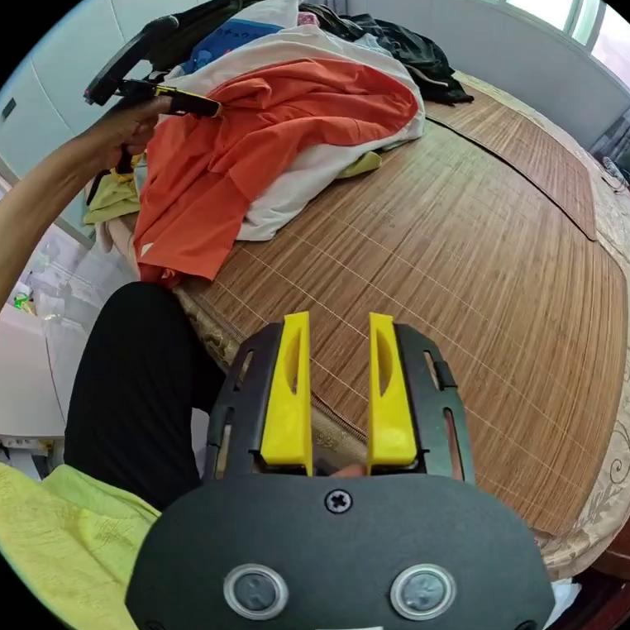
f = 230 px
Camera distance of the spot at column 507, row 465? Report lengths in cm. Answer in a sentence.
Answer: The spot at column 507, row 465 sits 22.8 centimetres from the camera.
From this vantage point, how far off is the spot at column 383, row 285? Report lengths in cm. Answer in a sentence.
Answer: The spot at column 383, row 285 is at a depth of 34.3 centimetres.
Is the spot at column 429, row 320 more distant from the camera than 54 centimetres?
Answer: no
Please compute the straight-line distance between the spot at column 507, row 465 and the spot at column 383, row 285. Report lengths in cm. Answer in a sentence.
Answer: Measured point to point, the spot at column 507, row 465 and the spot at column 383, row 285 are 36.1 centimetres apart.
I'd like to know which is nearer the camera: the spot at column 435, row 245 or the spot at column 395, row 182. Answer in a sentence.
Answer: Comparing how far the spot at column 435, row 245 and the spot at column 395, row 182 are from the camera, the nearer is the spot at column 435, row 245.
